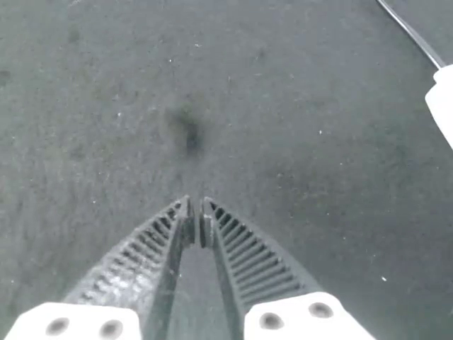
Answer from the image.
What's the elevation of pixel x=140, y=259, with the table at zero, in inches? about 3.2 inches
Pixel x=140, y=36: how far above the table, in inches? about 0.0 inches
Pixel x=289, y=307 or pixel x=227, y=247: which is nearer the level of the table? pixel x=227, y=247
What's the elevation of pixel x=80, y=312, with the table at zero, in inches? about 4.0 inches
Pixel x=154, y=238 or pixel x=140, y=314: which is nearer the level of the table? pixel x=154, y=238
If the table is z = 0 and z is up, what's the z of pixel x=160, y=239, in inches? about 2.9 inches
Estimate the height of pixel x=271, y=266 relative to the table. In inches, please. about 3.0 inches
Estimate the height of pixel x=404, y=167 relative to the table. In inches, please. about 0.0 inches
